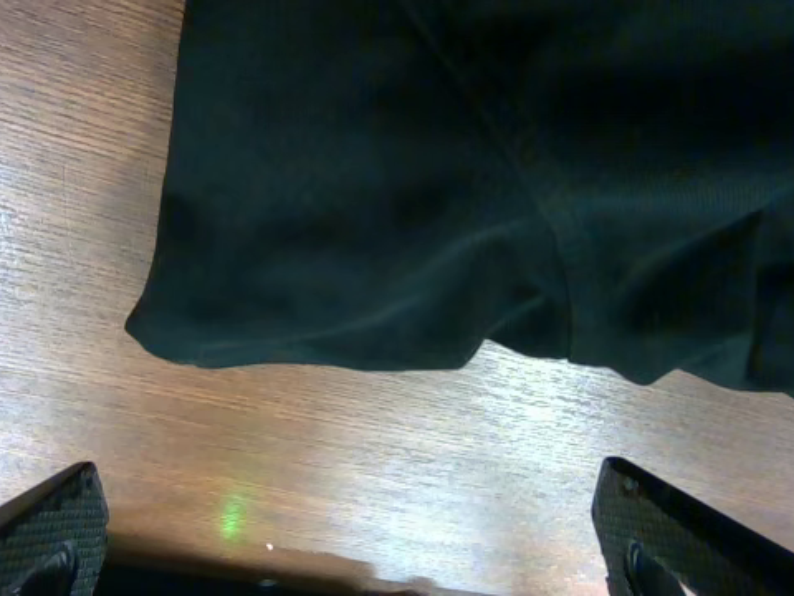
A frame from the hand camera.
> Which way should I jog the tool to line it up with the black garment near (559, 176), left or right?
Right.
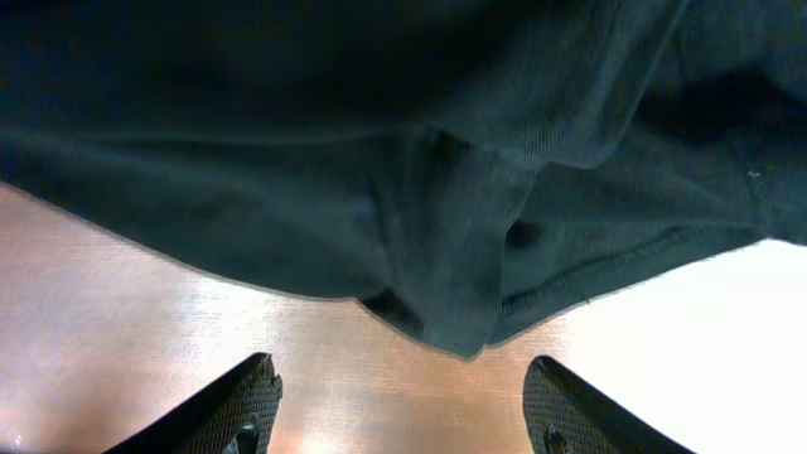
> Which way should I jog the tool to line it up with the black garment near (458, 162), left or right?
Right.
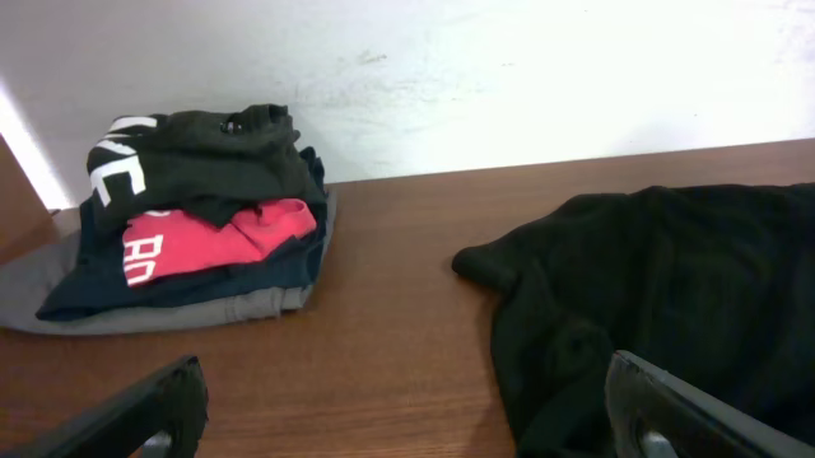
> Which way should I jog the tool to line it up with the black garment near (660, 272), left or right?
Right.
